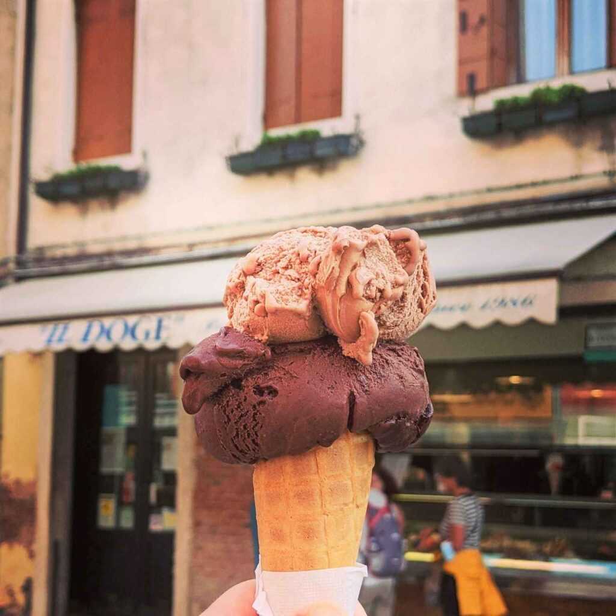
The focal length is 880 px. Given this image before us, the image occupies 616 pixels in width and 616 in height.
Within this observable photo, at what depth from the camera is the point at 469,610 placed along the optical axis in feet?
19.9

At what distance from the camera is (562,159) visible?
6.07m

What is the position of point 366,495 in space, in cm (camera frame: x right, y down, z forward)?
(14, 45, 210)

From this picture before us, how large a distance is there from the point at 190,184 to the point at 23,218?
1936mm

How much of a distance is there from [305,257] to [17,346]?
554cm

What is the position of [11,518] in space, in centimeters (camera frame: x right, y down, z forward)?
(-286, 203, 849)

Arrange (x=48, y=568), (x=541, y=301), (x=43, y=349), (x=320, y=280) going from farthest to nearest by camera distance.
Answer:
(x=48, y=568), (x=43, y=349), (x=541, y=301), (x=320, y=280)

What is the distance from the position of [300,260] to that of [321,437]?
0.39m

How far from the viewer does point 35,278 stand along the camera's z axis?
27.3 feet

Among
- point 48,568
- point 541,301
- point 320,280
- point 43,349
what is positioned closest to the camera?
point 320,280

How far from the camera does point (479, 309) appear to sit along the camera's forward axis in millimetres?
5336

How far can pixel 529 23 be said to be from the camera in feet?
21.1

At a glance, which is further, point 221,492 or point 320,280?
point 221,492

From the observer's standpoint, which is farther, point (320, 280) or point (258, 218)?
point (258, 218)

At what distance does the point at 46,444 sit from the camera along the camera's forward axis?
836 cm

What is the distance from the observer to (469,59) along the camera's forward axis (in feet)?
21.1

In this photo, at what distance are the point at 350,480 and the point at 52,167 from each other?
278 inches

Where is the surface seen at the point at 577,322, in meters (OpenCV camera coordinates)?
(1.95, 0.10, 6.40)

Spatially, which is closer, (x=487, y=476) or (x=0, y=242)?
(x=487, y=476)

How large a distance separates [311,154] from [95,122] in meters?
2.52

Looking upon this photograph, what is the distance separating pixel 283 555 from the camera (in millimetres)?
1995

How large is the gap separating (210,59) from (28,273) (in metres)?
2.66

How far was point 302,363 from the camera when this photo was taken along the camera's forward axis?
194 cm
